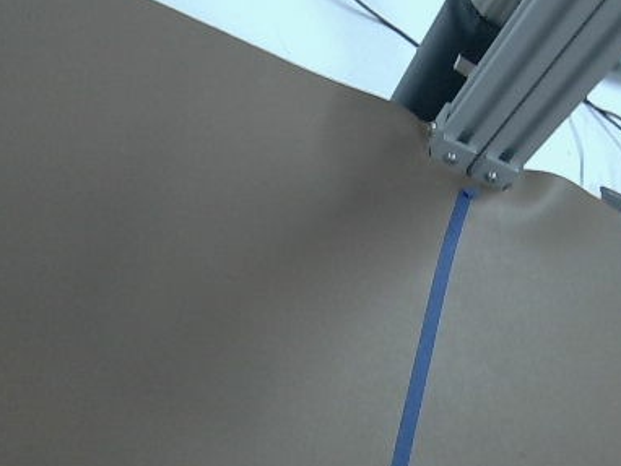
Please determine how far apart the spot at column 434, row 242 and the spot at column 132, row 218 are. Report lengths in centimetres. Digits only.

19.6

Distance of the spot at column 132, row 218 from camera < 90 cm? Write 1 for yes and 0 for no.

1

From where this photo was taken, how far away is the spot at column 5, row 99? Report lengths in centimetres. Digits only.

46.9

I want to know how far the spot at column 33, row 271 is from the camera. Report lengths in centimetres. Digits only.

41.3

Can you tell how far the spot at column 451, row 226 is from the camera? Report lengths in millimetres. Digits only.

514

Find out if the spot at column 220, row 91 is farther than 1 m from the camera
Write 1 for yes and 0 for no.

0

